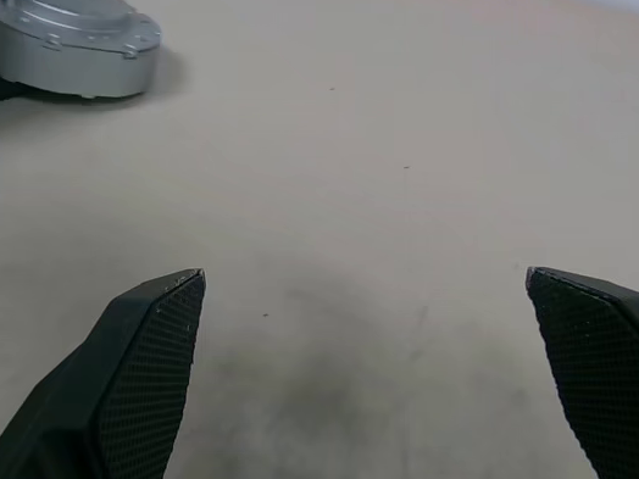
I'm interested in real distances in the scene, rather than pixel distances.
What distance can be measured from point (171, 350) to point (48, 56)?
0.486ft

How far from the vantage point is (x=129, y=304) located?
7.6cm

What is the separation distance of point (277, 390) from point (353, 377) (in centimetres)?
2.1

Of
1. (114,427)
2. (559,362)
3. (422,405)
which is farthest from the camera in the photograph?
(422,405)

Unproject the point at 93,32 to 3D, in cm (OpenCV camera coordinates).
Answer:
(-8.6, -7.9, 17.7)

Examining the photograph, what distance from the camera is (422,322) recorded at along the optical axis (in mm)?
147

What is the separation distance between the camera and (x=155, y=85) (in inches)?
8.58

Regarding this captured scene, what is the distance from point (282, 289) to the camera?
14.5cm

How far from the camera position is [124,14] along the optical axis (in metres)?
0.188

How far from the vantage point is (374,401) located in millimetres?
125

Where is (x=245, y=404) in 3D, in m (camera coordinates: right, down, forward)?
(-0.018, 0.040, 0.117)

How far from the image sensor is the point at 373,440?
0.390 ft

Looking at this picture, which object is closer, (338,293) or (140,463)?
(140,463)

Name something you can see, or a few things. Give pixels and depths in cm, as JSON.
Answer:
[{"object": "round silver-grey metal lid", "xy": [54, 31], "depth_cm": 17.1}]

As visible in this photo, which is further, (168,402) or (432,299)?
(432,299)

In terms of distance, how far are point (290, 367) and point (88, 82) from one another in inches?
5.47

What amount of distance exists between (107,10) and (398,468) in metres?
0.190

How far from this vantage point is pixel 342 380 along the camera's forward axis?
12.9 cm
